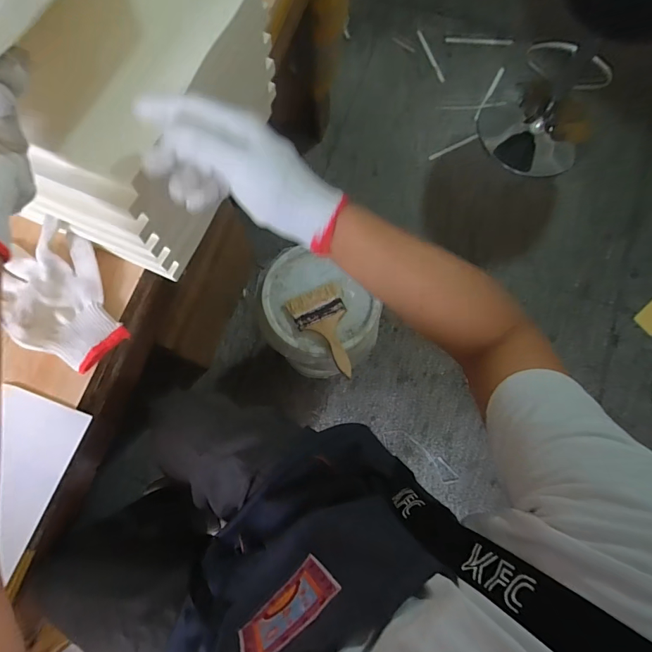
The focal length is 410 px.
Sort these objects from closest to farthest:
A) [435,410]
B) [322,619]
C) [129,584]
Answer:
[322,619] < [129,584] < [435,410]

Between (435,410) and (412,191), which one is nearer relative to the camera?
(435,410)

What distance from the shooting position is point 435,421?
48.22 inches

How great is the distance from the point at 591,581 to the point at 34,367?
516 mm

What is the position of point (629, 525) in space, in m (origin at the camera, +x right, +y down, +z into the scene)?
(0.148, 0.097, 0.198)

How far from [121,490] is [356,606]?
1.113 m

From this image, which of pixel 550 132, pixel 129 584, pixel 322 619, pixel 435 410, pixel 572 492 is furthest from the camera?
pixel 550 132

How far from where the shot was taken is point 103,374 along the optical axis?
46.6cm

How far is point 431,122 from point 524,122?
32.4 centimetres

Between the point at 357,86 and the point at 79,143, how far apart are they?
1.451 meters

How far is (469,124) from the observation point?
148.4 cm

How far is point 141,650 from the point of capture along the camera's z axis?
1.636 ft

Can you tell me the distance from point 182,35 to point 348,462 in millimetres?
504

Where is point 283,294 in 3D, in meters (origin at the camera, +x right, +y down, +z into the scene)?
(-0.087, -0.064, 0.829)

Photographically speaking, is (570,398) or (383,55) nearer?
(570,398)

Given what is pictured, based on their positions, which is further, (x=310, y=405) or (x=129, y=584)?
(x=310, y=405)

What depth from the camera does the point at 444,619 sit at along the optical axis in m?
0.211

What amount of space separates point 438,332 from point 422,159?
1240 mm

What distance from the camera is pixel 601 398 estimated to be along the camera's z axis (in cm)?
132.0

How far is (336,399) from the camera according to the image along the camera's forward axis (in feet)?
4.065

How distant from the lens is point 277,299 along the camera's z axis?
823mm

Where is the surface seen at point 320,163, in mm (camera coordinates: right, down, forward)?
(-21, -576, 1438)

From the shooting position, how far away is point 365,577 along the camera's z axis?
283 millimetres
